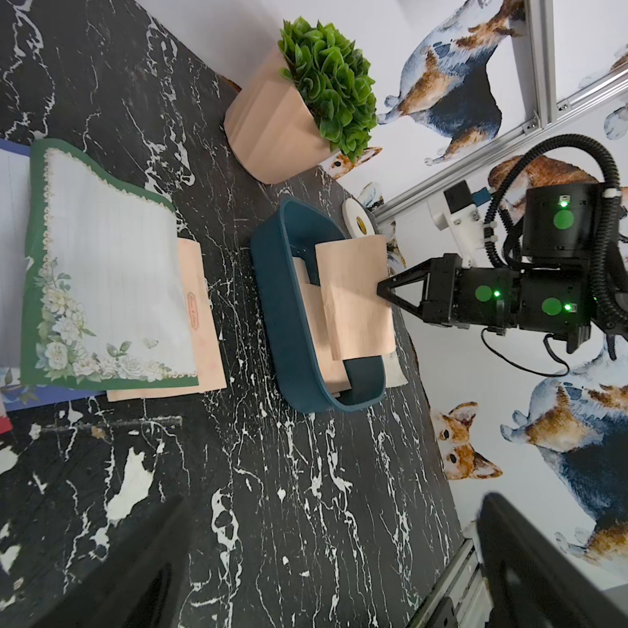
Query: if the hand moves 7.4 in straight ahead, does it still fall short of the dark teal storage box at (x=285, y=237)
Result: Yes.
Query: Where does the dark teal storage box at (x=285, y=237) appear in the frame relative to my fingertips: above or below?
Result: Above.
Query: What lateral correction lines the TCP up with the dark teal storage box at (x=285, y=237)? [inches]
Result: left by 2.1
